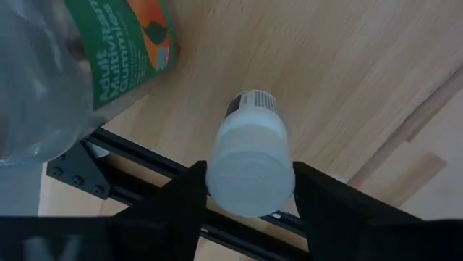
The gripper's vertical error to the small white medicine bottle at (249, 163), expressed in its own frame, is 14 mm up.
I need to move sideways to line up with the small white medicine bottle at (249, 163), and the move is 4 mm left.
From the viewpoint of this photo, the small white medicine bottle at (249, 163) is 88 mm away.
